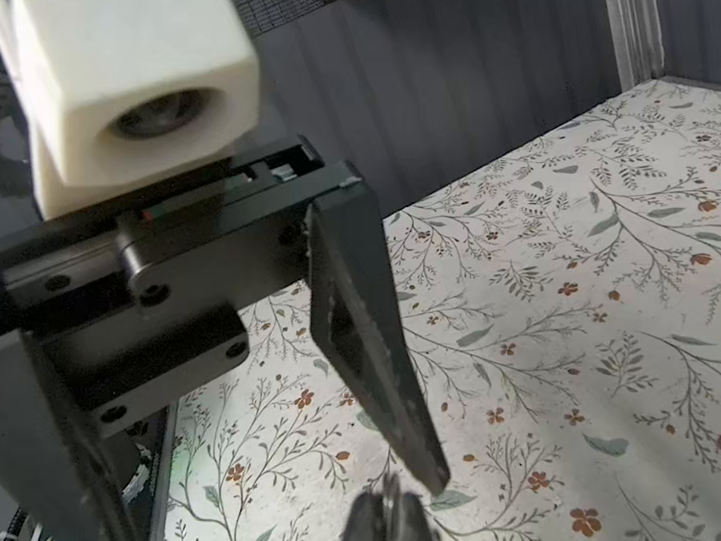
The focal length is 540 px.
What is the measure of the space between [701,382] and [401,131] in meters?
0.498

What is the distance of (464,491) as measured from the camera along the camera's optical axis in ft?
1.174

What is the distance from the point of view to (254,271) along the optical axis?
16.9 centimetres

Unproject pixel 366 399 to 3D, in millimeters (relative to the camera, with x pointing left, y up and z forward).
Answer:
(-2, -37, 175)

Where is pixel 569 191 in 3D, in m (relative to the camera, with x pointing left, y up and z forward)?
(-0.233, 0.084, 0.580)

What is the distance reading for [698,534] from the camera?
0.922ft

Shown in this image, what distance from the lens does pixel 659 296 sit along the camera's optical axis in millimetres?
413

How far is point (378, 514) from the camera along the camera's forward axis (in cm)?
8.9

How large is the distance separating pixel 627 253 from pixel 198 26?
46.4 centimetres

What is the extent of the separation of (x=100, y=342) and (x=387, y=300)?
8.1 centimetres

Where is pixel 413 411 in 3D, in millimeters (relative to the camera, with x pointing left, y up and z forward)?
(-14, -34, 144)

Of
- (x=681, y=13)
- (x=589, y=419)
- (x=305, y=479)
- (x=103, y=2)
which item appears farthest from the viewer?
(x=681, y=13)

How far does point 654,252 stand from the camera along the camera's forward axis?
1.482ft

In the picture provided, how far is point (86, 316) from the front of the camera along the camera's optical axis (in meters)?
0.150

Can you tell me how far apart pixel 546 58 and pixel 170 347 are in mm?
731

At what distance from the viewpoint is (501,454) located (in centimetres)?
36.6

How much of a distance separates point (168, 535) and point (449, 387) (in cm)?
23.7

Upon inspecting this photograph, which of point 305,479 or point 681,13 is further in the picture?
point 681,13

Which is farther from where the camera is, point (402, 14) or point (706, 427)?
point (402, 14)

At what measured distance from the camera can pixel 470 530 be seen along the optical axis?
0.336 meters

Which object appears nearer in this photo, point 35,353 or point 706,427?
point 35,353

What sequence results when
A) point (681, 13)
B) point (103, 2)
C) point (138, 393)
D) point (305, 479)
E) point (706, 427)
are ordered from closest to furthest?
point (103, 2) < point (138, 393) < point (706, 427) < point (305, 479) < point (681, 13)

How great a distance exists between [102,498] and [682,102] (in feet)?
2.351
